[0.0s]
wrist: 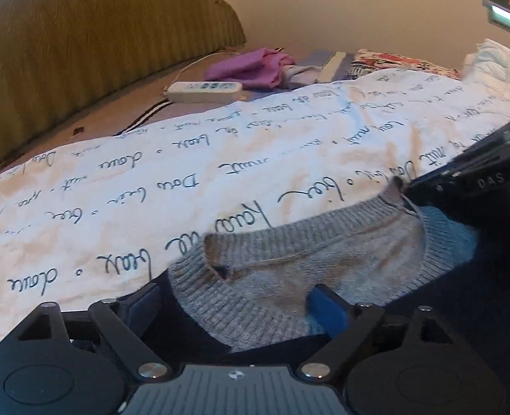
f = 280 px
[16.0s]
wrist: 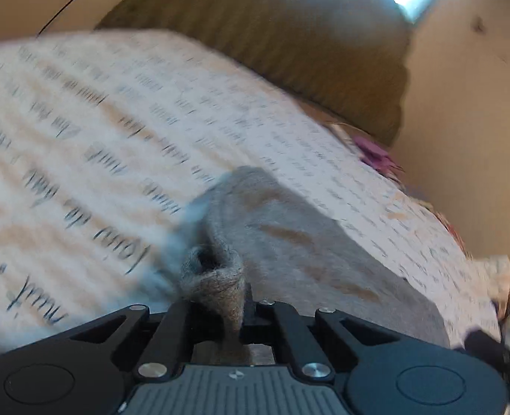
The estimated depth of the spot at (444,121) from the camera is one hundred seventy-eight centimetres.
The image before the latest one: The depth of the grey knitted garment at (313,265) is fifteen centimetres.
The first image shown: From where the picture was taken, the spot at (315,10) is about one hundred forty centimetres away.
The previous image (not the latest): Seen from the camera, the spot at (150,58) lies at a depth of ninety-one centimetres.
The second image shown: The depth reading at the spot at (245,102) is fifty-five centimetres.
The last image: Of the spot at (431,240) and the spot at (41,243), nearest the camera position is the spot at (41,243).
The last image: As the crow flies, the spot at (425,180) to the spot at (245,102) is one hundred ninety-three centimetres.
